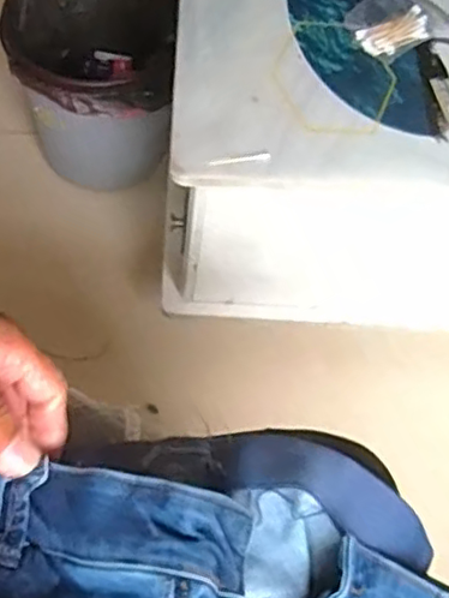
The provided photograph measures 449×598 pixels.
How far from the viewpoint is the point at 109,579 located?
1.107 feet

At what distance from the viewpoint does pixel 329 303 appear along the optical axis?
3.094 ft

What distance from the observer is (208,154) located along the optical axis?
0.67 meters

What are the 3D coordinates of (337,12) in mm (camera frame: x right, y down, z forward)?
(124, -316, 787)

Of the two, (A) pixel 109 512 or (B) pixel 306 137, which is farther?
(B) pixel 306 137

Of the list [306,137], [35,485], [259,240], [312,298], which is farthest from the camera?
[312,298]

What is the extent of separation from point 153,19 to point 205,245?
0.42m

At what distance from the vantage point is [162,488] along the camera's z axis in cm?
35.2

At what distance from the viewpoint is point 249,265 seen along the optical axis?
874 millimetres

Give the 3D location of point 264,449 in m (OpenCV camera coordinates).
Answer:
(0.022, 0.084, 0.409)

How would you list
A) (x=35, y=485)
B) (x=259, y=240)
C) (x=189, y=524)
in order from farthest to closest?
(x=259, y=240) → (x=35, y=485) → (x=189, y=524)

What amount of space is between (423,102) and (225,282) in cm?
32.2

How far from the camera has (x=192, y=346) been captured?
1021 mm

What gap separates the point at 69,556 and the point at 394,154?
1.603 feet

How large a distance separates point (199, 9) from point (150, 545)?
614 millimetres

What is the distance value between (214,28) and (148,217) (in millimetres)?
392

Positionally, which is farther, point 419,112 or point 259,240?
point 259,240

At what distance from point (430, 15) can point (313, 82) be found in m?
0.17

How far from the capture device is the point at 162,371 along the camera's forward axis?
3.375 ft

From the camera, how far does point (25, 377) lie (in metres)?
0.39

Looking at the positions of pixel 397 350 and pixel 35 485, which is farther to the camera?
pixel 397 350

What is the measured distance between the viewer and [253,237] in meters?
0.81

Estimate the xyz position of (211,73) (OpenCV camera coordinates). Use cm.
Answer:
(-1.4, -23.5, 74.1)
